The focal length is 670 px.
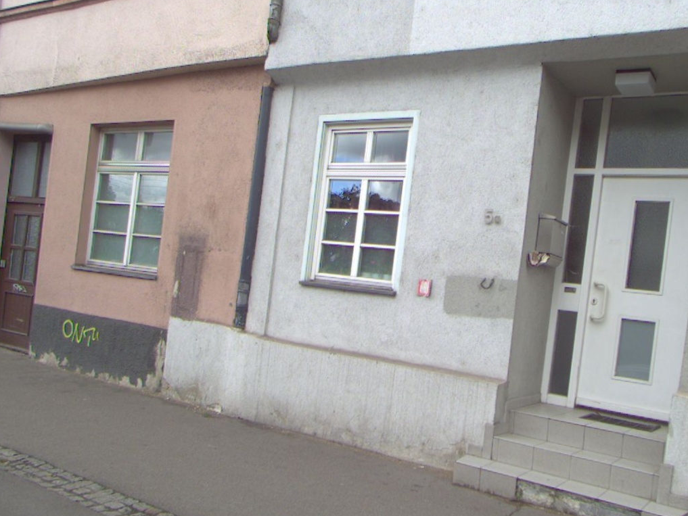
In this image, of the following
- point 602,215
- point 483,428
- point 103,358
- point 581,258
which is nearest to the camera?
point 483,428

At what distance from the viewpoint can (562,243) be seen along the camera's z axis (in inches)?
235

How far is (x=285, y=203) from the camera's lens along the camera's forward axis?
283 inches

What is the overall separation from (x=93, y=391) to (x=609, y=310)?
18.6 feet

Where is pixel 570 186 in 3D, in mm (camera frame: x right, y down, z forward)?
(2147, -654, 6214)

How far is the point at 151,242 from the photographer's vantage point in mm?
8568

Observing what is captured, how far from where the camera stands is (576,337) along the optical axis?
7.24m

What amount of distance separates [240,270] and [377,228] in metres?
1.58

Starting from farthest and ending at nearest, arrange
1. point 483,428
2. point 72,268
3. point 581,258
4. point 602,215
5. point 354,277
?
point 72,268, point 581,258, point 354,277, point 602,215, point 483,428

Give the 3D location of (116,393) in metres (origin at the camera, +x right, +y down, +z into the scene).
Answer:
(-2.58, 1.50, 7.77)

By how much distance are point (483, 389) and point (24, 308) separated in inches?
293

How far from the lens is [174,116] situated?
8.23 metres

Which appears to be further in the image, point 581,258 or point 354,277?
point 581,258

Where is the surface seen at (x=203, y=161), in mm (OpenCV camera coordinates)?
(-1574, -1043, 7837)

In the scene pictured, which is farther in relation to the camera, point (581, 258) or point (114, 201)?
point (114, 201)

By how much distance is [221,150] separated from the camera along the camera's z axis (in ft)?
25.2

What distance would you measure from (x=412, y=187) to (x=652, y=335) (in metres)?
2.52

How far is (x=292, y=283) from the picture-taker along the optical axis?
23.1 ft

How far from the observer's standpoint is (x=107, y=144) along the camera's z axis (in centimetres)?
933

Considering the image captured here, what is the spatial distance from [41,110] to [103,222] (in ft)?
6.20

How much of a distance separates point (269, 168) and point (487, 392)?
3.41 meters

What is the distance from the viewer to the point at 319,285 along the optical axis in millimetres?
6700

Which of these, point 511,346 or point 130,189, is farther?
point 130,189
